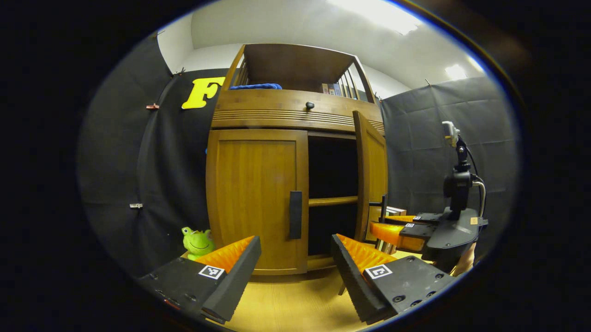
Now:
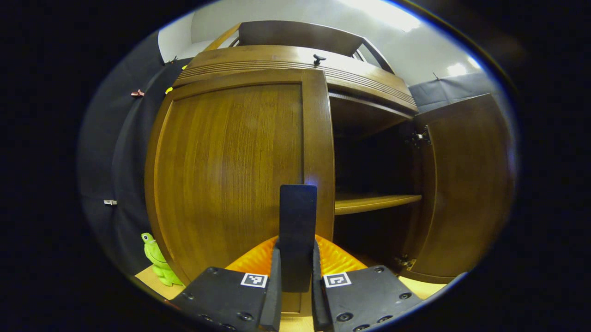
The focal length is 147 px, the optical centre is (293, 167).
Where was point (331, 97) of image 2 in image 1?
[316, 136]
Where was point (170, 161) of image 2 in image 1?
[225, 177]
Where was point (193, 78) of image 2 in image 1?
[227, 122]
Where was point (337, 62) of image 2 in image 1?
[324, 102]
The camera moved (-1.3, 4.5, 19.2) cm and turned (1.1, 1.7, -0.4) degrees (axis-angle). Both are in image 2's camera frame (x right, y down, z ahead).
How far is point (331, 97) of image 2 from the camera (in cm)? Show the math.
Match in image 1: (316, 136)
Lens distortion: too large to triangulate
Depth ≈ 22.9 cm
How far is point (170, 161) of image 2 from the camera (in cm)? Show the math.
Match in image 1: (225, 177)
Lens distortion: too large to triangulate
Depth ≈ 15.1 cm
